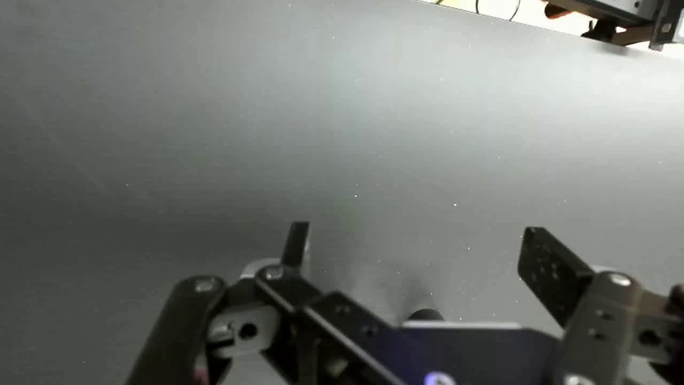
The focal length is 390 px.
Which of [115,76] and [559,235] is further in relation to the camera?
[559,235]

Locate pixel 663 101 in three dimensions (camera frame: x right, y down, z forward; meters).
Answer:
(0.392, -0.114, 0.481)

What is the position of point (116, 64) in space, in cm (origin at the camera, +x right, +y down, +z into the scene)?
(-21.7, -12.4, 37.4)

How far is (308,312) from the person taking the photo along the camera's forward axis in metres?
0.091

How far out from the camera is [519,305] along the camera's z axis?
1.676 ft

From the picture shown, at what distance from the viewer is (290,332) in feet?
0.341

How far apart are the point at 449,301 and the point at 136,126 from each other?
407mm

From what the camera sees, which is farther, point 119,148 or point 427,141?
point 427,141

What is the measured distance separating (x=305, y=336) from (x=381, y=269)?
0.382 meters

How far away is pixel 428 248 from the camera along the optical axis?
471mm

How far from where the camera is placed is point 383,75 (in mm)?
418

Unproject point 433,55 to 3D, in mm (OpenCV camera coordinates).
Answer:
(97, -150, 422)

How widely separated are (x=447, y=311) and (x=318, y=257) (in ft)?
0.597

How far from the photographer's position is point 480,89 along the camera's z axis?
439 mm

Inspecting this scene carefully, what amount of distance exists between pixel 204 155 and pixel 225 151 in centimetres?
2.2

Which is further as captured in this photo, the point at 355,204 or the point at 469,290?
the point at 469,290

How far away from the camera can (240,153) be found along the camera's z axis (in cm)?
41.1

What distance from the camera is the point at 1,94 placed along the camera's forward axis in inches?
14.30

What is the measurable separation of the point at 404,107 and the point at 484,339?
14.27 inches

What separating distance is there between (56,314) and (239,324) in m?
0.420

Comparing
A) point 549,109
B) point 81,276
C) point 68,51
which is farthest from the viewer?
point 549,109

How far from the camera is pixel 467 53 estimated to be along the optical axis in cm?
42.8

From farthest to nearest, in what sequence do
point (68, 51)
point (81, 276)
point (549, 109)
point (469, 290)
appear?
point (469, 290)
point (549, 109)
point (81, 276)
point (68, 51)
